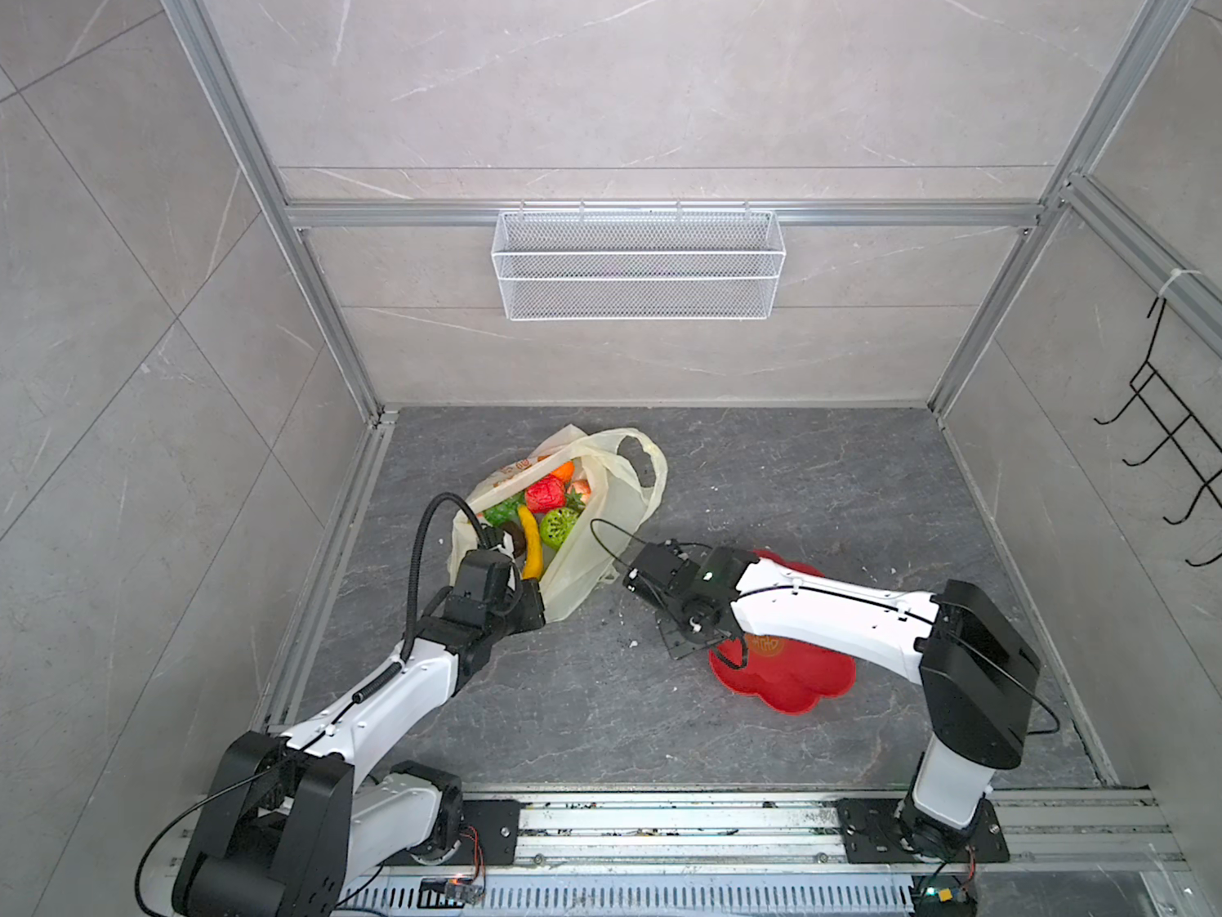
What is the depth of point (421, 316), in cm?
109.7
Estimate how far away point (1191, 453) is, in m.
0.727
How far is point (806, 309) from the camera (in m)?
1.079
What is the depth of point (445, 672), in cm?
59.2
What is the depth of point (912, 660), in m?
0.477
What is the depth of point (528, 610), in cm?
79.9
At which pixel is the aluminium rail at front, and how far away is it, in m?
(662, 836), 0.761 m
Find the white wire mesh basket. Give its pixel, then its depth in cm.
(588, 279), 94.5 cm
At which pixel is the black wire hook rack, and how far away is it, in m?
(1220, 478), 0.686 m
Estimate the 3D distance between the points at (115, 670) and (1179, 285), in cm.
129.6
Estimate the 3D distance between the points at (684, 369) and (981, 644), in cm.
78.8
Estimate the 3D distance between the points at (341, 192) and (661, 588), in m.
0.775
